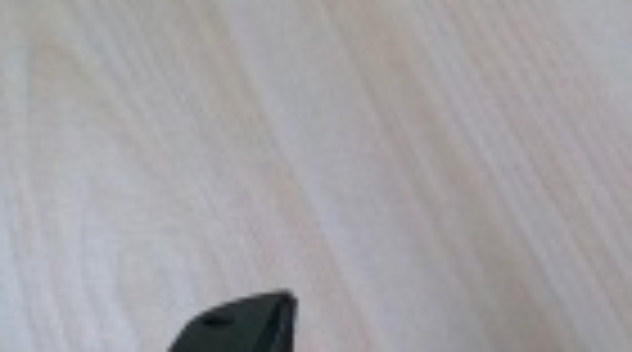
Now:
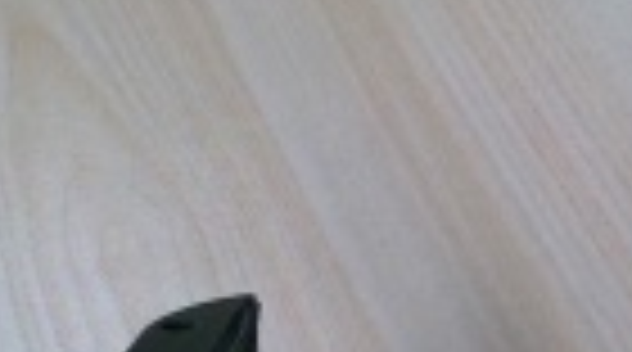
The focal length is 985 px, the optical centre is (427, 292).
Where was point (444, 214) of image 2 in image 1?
[458, 255]
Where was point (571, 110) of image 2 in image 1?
[585, 155]
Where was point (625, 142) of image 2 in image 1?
out of view
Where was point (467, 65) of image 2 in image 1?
[484, 104]
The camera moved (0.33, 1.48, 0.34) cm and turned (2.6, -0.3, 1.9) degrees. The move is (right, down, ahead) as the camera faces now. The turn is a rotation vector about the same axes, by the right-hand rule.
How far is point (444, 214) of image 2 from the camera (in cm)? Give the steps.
Match in image 1: (458, 255)
Lens distortion: small
With the camera's turn undone = (458, 255) rotated by (-2.6, 0.3, -1.9) degrees = (463, 299)
Parallax in y = 299 - 214 = 85 px
Pixels from centre = 299 - 292 = 7 px
Depth = (focal length · move down - pixels from centre · move ahead) / parallax = (985 · 1.48 - 7 · 0.34) / 85 = (1457.8 - 2.38) / 85 = 1455.42 / 85 = 17.1 cm
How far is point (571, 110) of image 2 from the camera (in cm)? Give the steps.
Match in image 1: (585, 155)
Lens distortion: small
With the camera's turn undone = (585, 155) rotated by (-2.6, 0.3, -1.9) degrees = (586, 195)
Parallax in y = 195 - 110 = 85 px
Pixels from centre = 195 - 292 = -97 px
Depth = (focal length · move down - pixels from centre · move ahead) / parallax = (985 · 1.48 - (-97) · 0.34) / 85 = (1457.8 - (-32.98)) / 85 = 1490.78 / 85 = 17.5 cm
